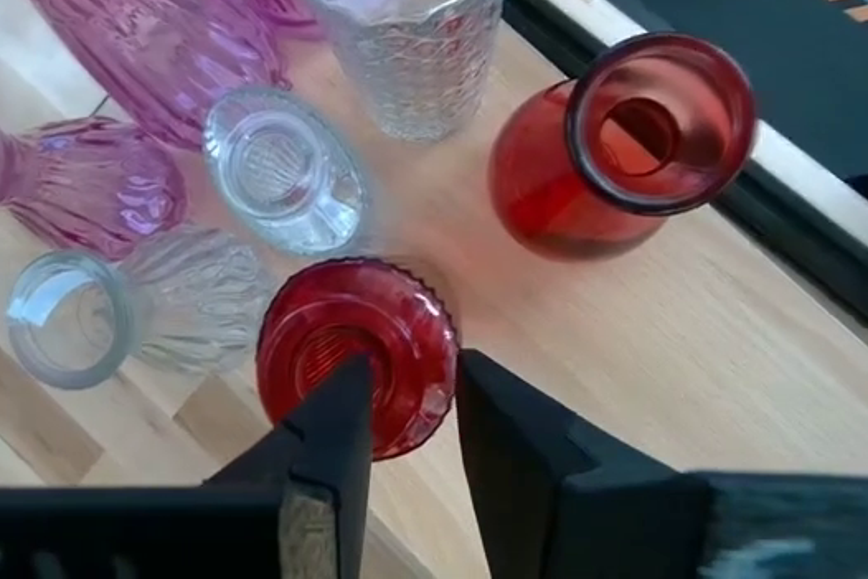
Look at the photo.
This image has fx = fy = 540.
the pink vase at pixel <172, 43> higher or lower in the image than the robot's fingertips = higher
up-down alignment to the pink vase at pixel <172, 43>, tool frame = up: 6.8 cm
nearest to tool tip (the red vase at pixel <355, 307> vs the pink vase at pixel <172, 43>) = red vase
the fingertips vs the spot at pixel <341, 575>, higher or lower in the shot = higher
